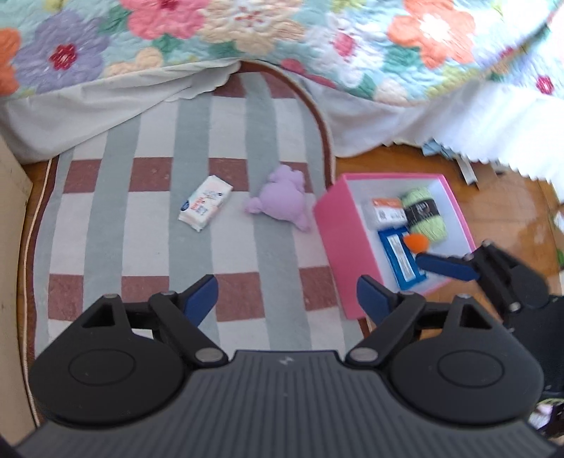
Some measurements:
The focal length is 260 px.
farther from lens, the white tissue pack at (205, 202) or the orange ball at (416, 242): The orange ball.
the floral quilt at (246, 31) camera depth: 314 mm.
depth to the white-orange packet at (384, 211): 474 mm.
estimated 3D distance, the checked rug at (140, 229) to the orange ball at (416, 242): 476 mm.
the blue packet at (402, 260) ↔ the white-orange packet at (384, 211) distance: 100 mm.
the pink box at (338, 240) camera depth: 394 mm.
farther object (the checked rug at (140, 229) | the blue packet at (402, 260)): The blue packet.
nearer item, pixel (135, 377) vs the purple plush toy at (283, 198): Pixel (135, 377).
